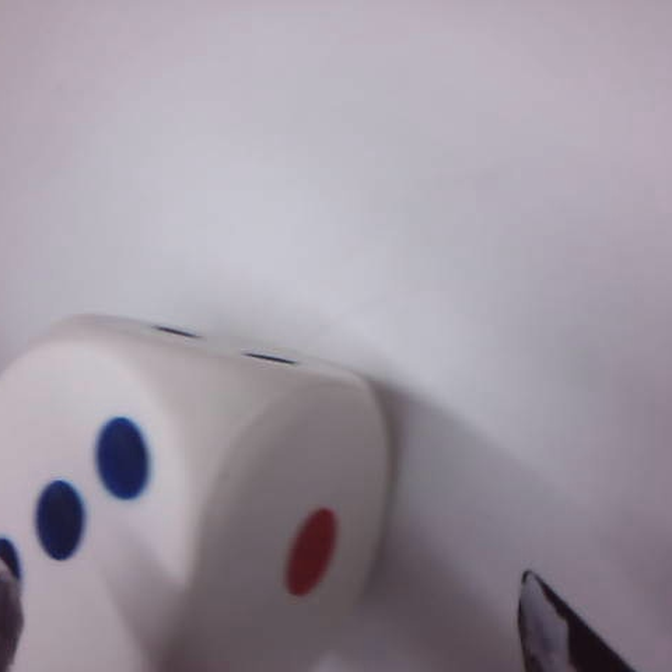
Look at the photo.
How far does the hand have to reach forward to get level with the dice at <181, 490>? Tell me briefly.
The dice at <181, 490>: 0.024 meters.
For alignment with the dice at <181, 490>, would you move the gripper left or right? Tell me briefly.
Left, I think.
